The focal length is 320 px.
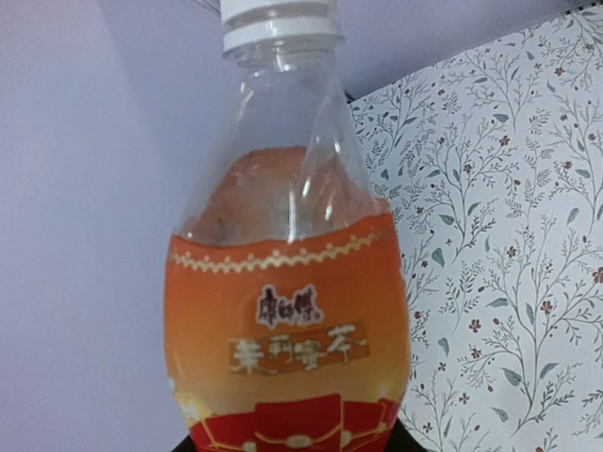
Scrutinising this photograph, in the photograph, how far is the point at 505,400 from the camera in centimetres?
27.4

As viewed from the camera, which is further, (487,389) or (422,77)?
(422,77)

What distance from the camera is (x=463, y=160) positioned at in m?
0.469

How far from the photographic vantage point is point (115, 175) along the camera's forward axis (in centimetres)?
53.7

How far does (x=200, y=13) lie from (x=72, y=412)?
92.9 centimetres

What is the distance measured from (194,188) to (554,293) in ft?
2.065

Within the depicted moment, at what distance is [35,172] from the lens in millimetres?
444

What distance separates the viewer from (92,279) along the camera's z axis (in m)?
0.496

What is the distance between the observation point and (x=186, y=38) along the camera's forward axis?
2.086ft

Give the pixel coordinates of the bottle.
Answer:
[287,312]

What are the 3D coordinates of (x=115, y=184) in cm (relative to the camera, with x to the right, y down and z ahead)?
(-34.4, -7.2, 53.5)

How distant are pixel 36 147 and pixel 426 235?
70.1 centimetres

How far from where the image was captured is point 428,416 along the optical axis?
33.9 cm

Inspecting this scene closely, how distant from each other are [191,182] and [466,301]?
1.765 feet

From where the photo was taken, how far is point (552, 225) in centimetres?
31.1

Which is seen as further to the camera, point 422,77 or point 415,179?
point 422,77

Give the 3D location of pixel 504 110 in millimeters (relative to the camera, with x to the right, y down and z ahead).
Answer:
(336, -182, 429)

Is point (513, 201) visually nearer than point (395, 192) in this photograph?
Yes
